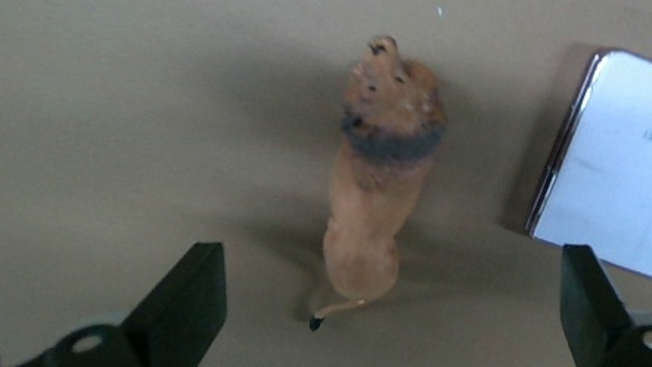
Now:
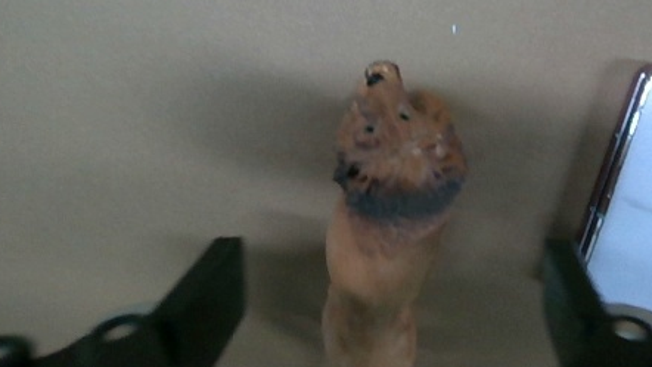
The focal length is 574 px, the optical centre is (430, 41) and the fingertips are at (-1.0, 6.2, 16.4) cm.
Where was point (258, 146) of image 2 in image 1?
[271, 104]
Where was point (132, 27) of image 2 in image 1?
out of view
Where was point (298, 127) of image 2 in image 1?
[305, 89]
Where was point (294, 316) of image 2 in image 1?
[294, 247]
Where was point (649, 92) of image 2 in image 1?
[601, 71]
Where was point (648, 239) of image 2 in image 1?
[593, 193]
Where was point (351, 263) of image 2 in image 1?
[350, 196]
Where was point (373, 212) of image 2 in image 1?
[372, 153]
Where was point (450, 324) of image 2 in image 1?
[425, 259]
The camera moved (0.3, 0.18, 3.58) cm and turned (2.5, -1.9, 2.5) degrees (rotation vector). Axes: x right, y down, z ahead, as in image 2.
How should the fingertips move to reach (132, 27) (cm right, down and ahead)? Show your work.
Match in image 1: out of view, so can't triangulate
Depth by eye: about 18.9 cm
Right of the camera = (x - centre x) * depth / focal length = (132 - 430) * 18.9 / 574 = -9.8 cm
Down from the camera = (y - centre y) * depth / focal length = (27 - 41) * 18.9 / 574 = -0.5 cm
Offset = (right, down, depth) - fingertips = (-9.8, -0.5, 18.9) - (-1.0, 6.2, 16.4) = (-8.8, -6.7, 2.5) cm
Would the fingertips close on that exact spot? no
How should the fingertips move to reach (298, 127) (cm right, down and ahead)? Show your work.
Match in image 1: (305, 89)
Lens distortion: small
Without the rotation = (305, 89) rotated by (-2.5, 1.9, -2.5) degrees = (327, 119)
Disparity in x = 327 - 298 = 29 px
Pixels from centre = 327 - 430 = -103 px
Depth = (focal length * move right - pixels from centre * move ahead) / disparity = (574 * 0.3 - (-103) * 3.58) / 29 = (172.2 - (-368.74)) / 29 = 540.94 / 29 = 18.7 cm
Right of the camera = (x - centre x) * depth / focal length = (298 - 430) * 18.7 / 574 = -4.3 cm
Down from the camera = (y - centre y) * depth / focal length = (127 - 41) * 18.7 / 574 = 2.8 cm
Offset = (right, down, depth) - fingertips = (-4.3, 2.8, 18.7) - (-1.0, 6.2, 16.4) = (-3.3, -3.4, 2.3) cm
Would the fingertips close on that exact spot? no
